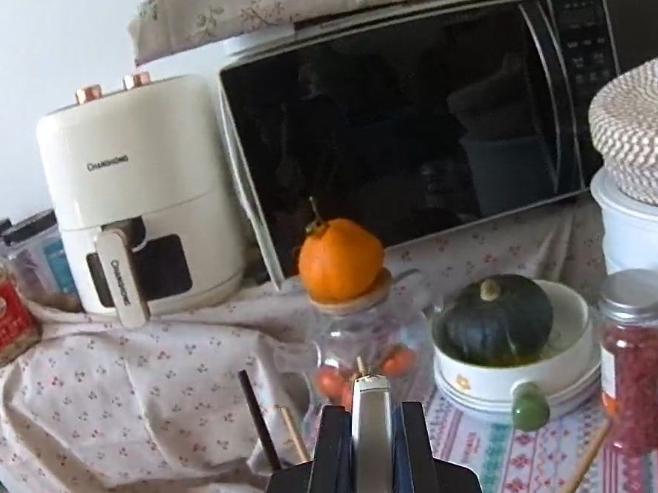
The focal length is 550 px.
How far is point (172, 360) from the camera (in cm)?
62.4
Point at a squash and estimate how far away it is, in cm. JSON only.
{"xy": [499, 322], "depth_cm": 47.5}
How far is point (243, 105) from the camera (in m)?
0.539
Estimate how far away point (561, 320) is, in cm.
50.4
